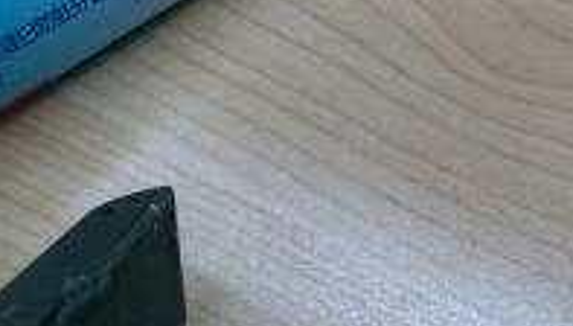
measured depth of the point at 571,1: 0.130m
the point at 429,277 z distance from camera: 0.104m
depth reading for the point at 309,18: 0.136m
the point at 97,65 camera range: 0.137m
